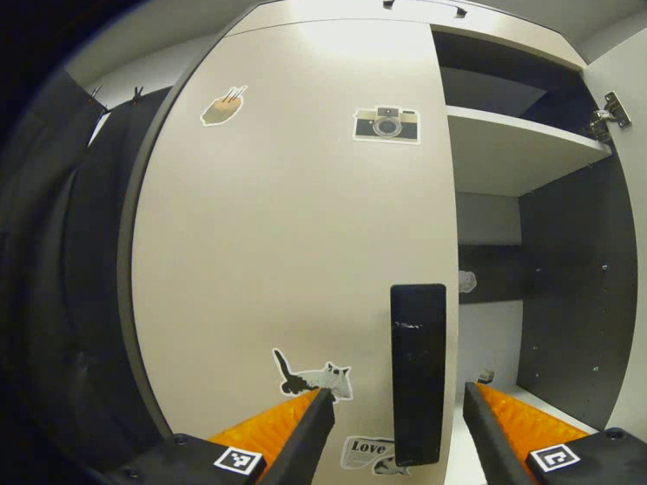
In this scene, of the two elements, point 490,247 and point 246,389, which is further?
point 490,247

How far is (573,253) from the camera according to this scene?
0.266m

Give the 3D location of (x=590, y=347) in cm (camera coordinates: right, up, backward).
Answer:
(33.5, -15.3, -20.8)

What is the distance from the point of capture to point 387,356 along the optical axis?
0.159 metres

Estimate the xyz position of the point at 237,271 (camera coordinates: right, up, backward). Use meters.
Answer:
(-0.059, -0.021, -0.183)

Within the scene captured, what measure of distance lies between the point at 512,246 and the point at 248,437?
0.511 metres

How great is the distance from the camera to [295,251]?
0.178m

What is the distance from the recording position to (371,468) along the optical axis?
0.150m

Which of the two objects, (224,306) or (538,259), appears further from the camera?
(538,259)

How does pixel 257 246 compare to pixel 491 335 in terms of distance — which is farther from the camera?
pixel 491 335

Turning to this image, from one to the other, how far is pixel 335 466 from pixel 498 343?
0.409 meters

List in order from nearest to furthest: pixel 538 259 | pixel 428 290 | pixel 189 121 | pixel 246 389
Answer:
pixel 428 290
pixel 246 389
pixel 189 121
pixel 538 259

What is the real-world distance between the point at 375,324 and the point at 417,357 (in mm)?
43

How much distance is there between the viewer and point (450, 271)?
0.160m

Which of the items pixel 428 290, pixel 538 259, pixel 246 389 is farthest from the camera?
pixel 538 259

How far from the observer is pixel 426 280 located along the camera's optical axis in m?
0.162

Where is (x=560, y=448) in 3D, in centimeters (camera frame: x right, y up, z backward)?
(6.8, -7.5, -3.8)

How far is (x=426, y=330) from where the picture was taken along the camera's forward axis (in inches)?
4.88

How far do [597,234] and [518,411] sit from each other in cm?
30.5

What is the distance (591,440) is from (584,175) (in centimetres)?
36.7

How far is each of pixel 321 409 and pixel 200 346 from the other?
110mm

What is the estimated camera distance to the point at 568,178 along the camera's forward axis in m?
0.269

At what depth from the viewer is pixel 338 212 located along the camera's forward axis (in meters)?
0.178
